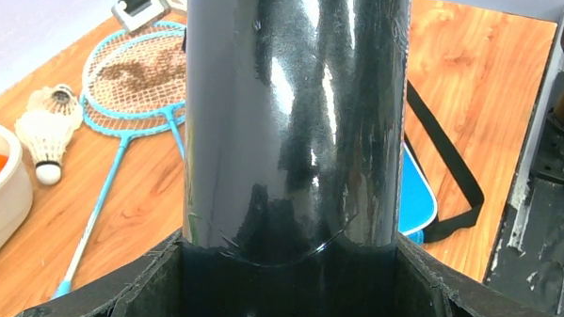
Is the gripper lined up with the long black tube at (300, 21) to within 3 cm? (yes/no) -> No.
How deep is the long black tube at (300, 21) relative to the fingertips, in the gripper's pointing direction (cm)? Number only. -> 0.6
